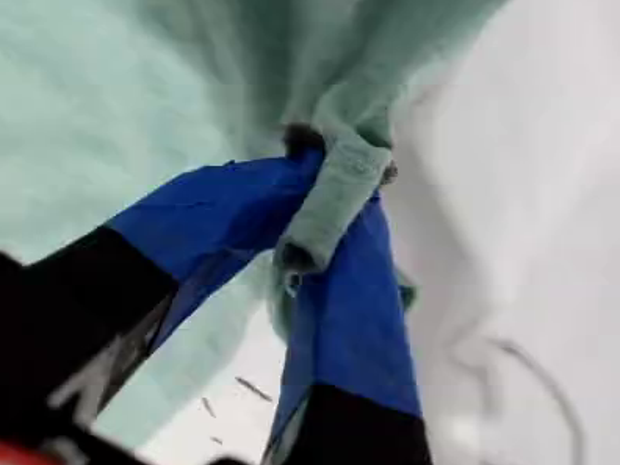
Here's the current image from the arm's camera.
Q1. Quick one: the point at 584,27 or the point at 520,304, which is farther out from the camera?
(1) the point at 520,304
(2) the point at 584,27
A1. (1) the point at 520,304

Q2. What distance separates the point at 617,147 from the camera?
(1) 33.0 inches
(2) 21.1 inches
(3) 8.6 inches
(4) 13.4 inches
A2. (3) 8.6 inches

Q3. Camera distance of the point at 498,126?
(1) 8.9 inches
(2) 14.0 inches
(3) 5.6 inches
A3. (1) 8.9 inches

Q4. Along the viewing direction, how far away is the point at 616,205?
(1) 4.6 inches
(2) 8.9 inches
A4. (2) 8.9 inches

